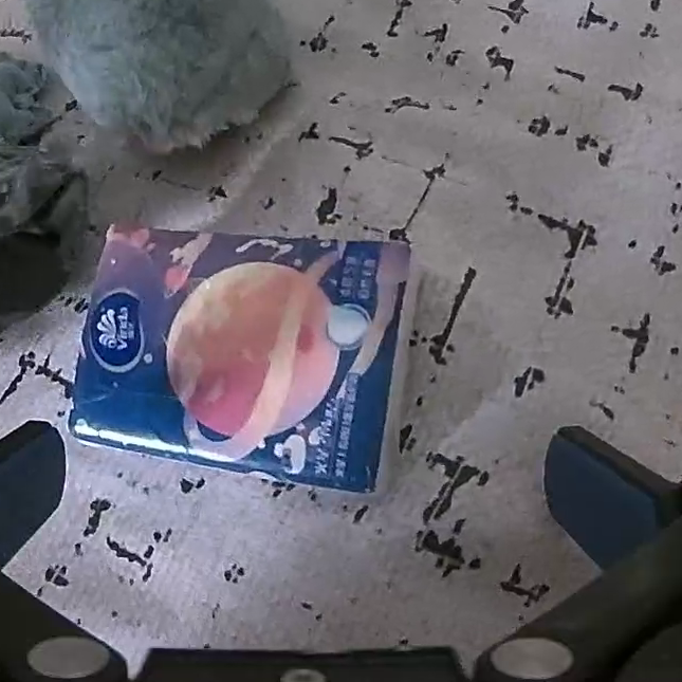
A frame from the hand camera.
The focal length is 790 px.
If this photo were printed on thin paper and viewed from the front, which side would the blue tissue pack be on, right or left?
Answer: left
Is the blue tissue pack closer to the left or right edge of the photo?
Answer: left
